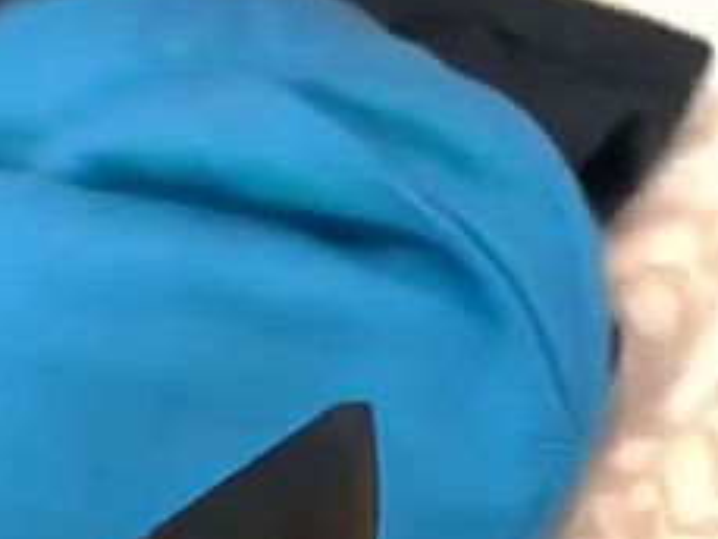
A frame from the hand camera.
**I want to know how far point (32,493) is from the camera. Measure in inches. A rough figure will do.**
6

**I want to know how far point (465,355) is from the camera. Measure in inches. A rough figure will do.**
6

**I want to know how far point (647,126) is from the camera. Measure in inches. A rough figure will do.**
8

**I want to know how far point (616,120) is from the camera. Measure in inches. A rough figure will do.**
8

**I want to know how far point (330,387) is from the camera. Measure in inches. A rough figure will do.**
6

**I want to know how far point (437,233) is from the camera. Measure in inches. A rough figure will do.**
6

